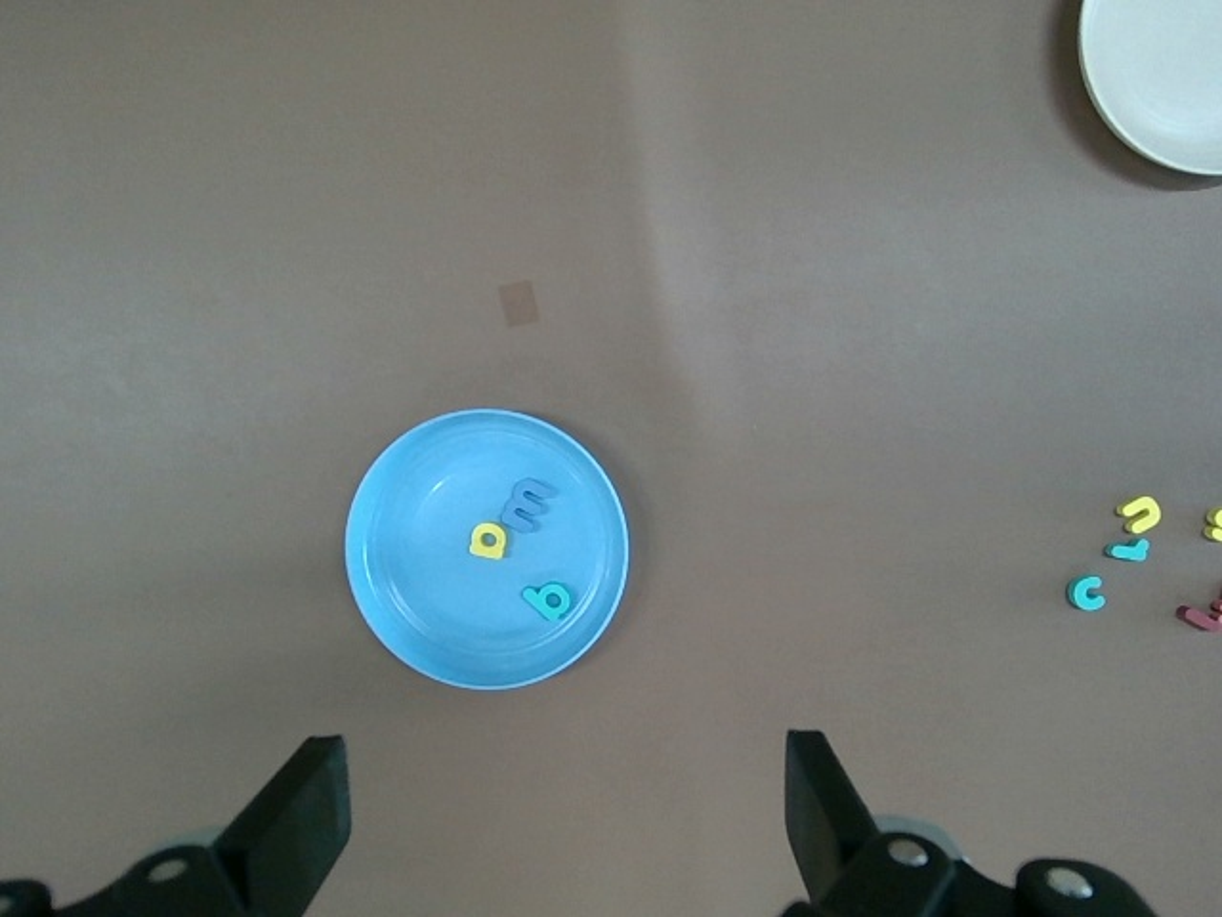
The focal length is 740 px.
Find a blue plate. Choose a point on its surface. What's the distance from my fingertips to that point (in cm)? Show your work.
Where the fingertips would meet: pixel (570, 746), depth ≈ 16.4 cm
Blue plate: pixel (478, 619), depth ≈ 54.0 cm
Ahead = object depth - fingertip depth = 54.0 - 16.4 = 37.6 cm
Right of the fingertips ≈ -9.1 cm
Down from the fingertips ≈ 4.9 cm
Straight-line distance = sqrt(ahead^2 + right^2 + down^2) = sqrt(37.6^2 + (-9.1)^2 + 4.9^2) = 39.0 cm
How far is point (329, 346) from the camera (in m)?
0.528
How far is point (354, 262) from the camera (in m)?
0.523
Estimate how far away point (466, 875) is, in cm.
56.0
